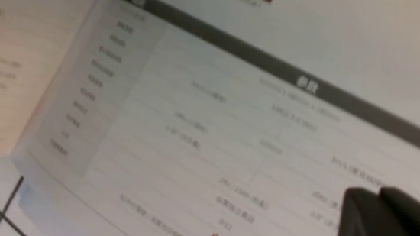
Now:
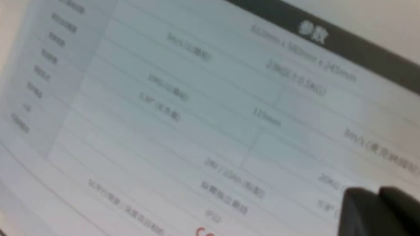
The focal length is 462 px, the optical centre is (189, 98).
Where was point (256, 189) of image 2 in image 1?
[261, 202]
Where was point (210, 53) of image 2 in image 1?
[226, 97]
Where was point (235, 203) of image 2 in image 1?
[244, 214]
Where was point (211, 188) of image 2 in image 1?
[225, 201]
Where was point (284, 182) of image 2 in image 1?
[283, 197]
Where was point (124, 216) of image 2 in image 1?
[150, 225]
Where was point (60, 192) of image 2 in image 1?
[94, 206]
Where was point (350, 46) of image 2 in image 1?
[333, 96]
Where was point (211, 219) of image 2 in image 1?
[223, 227]
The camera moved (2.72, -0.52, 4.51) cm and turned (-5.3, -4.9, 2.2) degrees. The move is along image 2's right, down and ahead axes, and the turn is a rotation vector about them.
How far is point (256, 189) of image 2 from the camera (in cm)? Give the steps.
In image 1: (261, 202)
Lens distortion: small
Corrected for the turn = (261, 202) rotated by (5.3, 4.9, -2.2) degrees = (304, 156)
Shift in x = 304 - 256 = 48 px
Pixels from centre = 304 - 189 = 115 px
Depth = (focal length * move right - pixels from centre * move ahead) / shift = (462 * 2.72 - 115 * 4.51) / 48 = (1256.64 - 518.65) / 48 = 737.99 / 48 = 15.4 cm
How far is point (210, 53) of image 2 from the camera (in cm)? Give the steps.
In image 1: (226, 97)
Lens distortion: small
Corrected for the turn = (226, 97) rotated by (5.3, 4.9, -2.2) degrees = (266, 52)
Shift in x = 266 - 210 = 56 px
Pixels from centre = 266 - 189 = 77 px
Depth = (focal length * move right - pixels from centre * move ahead) / shift = (462 * 2.72 - 77 * 4.51) / 56 = (1256.64 - 347.27) / 56 = 909.37 / 56 = 16.2 cm
